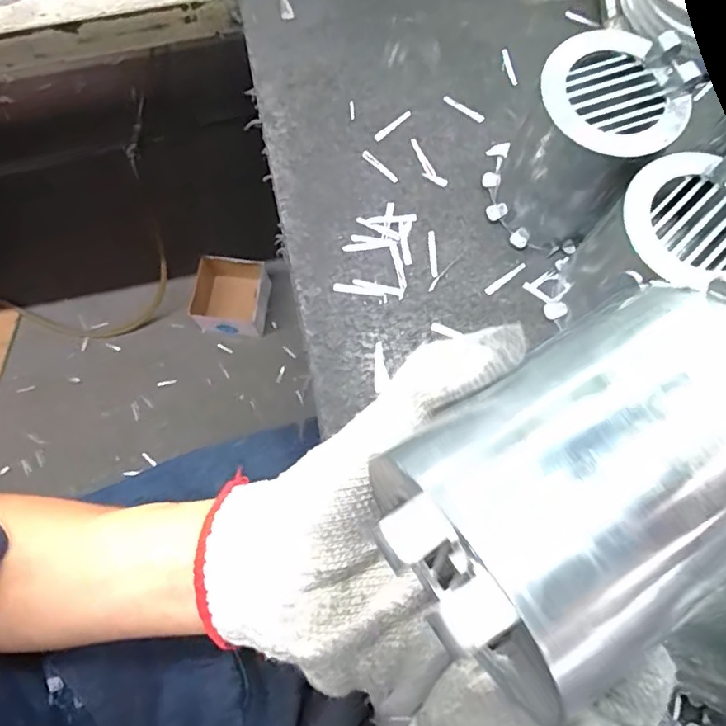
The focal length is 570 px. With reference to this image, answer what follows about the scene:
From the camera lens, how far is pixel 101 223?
4.419 feet

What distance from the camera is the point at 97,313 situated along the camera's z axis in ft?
4.05

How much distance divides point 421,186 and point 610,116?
0.487 feet

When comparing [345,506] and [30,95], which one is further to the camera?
[30,95]

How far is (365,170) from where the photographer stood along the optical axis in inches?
17.57

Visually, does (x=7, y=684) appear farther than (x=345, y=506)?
Yes

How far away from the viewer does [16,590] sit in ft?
0.89

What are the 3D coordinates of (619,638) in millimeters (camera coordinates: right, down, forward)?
(65, 70, 144)

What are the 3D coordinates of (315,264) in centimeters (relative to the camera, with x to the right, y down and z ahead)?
(-3.6, -7.4, 42.3)

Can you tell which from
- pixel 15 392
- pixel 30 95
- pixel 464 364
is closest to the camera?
pixel 464 364

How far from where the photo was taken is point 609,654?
14.3 centimetres

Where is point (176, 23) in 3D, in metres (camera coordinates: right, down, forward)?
(-0.168, -0.306, 0.509)

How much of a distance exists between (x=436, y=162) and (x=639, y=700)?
0.39m

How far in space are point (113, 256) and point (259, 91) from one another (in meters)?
1.08

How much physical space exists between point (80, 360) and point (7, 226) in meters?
0.36

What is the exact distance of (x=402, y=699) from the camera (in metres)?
0.21

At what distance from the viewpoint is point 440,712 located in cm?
19.4

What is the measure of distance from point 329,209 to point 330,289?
0.220 ft

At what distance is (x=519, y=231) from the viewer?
0.42 m

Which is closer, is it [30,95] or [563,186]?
[563,186]

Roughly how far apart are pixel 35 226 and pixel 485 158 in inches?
47.79

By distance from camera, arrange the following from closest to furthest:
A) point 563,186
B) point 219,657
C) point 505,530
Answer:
point 505,530 → point 563,186 → point 219,657

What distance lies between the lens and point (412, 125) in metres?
0.46
